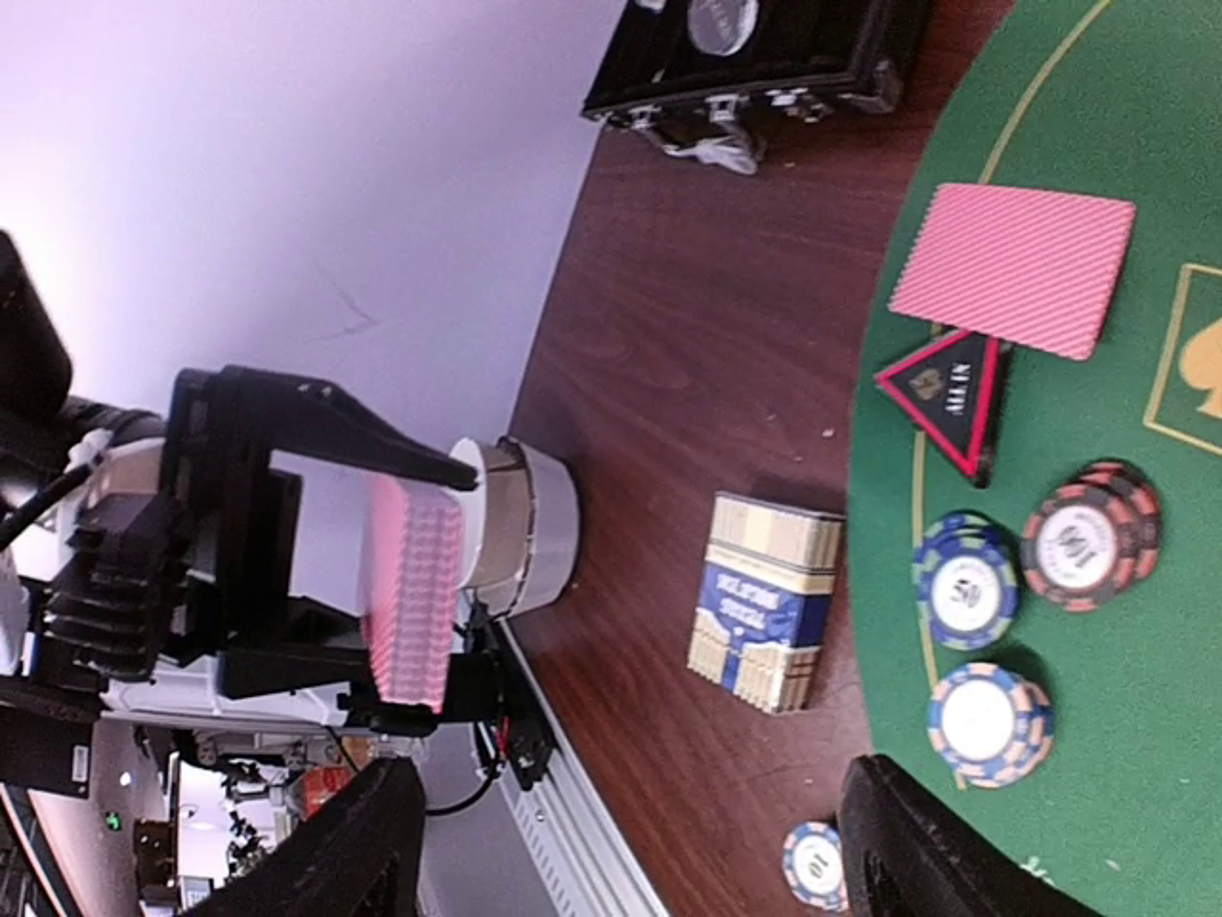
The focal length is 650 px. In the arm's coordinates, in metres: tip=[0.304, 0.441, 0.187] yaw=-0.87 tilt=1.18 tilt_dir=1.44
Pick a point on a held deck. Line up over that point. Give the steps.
Held deck: pixel (411, 583)
Going straight down, the gripper lands at: (1045, 700)
Error right in the image ≈ -0.085 m
Error up in the image ≈ 0.045 m
Image right, in the arm's axes = (cos(yaw), sin(yaw)) = (cos(-0.87), sin(-0.87)) = (0.645, -0.764)
Image up, in the arm's axes = (-sin(yaw), cos(yaw)) = (0.764, 0.645)
Move = error right × image right + error up × image up = -0.085 × (0.645, -0.764) + 0.045 × (0.764, 0.645) = (-0.020, 0.094) m
Goal = tip + move = (0.304, 0.441) + (-0.020, 0.094) = (0.284, 0.535) m
Length of the move = √((-0.020)² + 0.094²) = 0.096 m
Lined up to begin with (within 0.02 m)? 0.096 ≥ 0.02, so no
